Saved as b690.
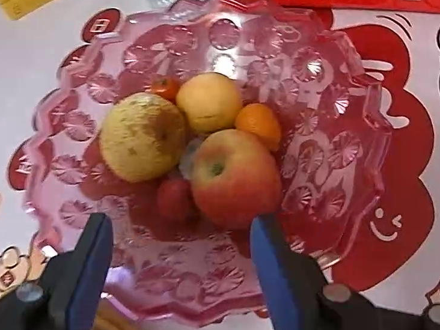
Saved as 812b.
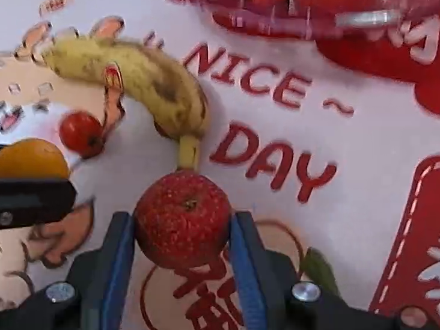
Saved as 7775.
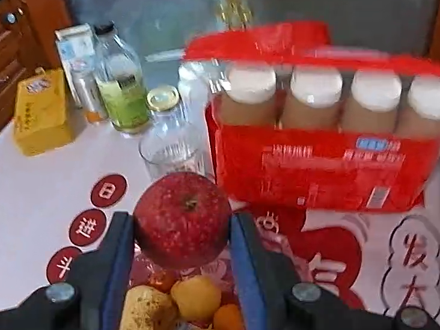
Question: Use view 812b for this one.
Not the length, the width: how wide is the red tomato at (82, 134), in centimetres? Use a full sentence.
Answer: The real-world width of the red tomato at (82, 134) is close to 3.1 centimetres.

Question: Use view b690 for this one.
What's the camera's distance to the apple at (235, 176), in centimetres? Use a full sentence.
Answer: Relative to the camera, the apple at (235, 176) sits at a depth of 22.9 centimetres.

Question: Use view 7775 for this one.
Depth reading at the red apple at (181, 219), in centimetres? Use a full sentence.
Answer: The scene depth at the red apple at (181, 219) is 11.1 centimetres.

